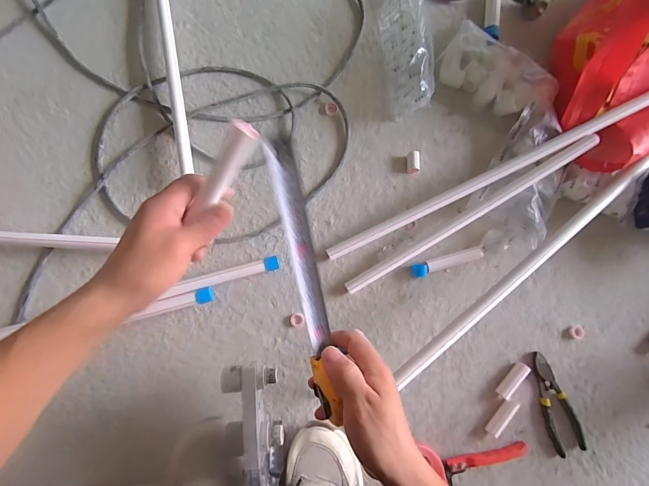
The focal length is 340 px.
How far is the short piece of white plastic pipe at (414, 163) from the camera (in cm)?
58.0
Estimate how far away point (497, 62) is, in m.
0.573
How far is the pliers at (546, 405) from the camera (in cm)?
53.5
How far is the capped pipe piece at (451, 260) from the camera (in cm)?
55.5
